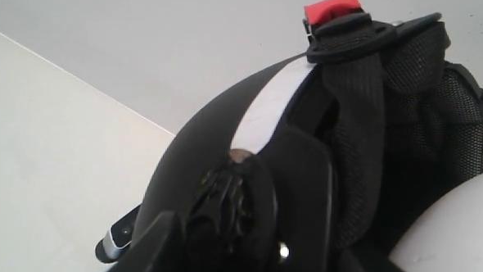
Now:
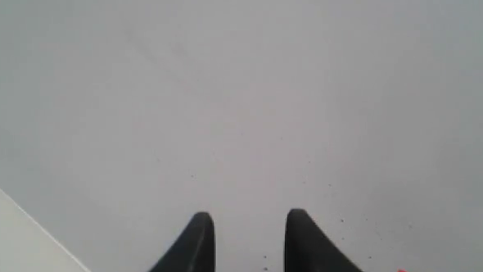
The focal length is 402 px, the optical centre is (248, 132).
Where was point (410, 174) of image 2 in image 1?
out of view
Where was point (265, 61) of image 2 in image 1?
out of view
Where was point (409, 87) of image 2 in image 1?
out of view
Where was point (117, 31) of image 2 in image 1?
out of view
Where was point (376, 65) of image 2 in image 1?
out of view
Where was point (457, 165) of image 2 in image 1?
out of view
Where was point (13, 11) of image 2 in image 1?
out of view
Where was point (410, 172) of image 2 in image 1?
out of view
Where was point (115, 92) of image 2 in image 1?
out of view
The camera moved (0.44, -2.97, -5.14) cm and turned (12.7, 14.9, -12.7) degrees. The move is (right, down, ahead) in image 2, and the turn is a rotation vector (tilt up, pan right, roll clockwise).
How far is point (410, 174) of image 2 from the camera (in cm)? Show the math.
Match in image 1: out of view, so can't triangulate
Estimated depth ≈ 45.1 cm
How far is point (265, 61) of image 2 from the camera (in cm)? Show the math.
Match in image 1: out of view, so can't triangulate
Estimated depth ≈ 46.2 cm
